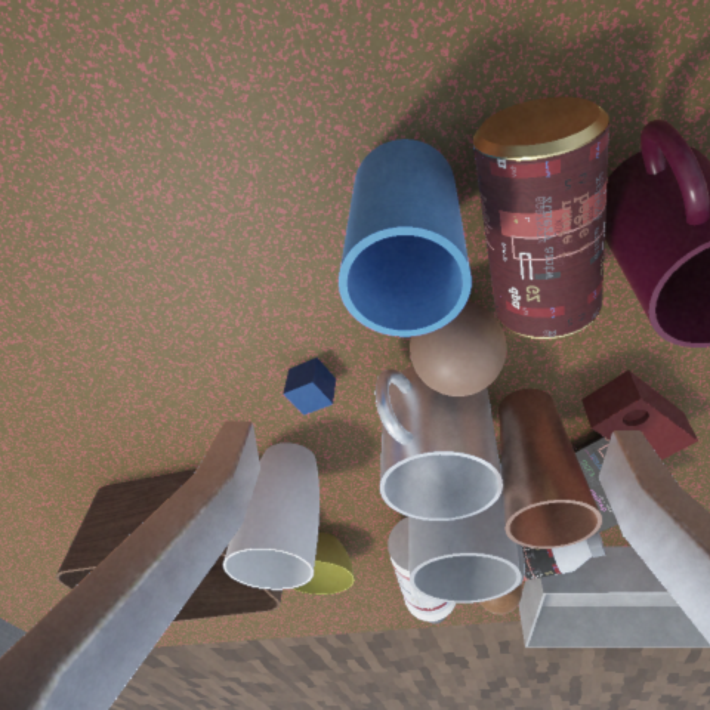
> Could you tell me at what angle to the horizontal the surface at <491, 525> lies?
90 degrees
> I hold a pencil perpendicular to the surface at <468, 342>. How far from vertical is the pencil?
49 degrees
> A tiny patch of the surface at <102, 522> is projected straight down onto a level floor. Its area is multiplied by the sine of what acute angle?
0 degrees
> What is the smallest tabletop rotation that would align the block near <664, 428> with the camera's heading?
58 degrees
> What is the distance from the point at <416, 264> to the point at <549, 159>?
0.097 m
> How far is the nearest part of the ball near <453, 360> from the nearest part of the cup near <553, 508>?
0.060 m
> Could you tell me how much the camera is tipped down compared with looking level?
47 degrees
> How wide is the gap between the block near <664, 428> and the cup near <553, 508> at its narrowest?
0.020 m
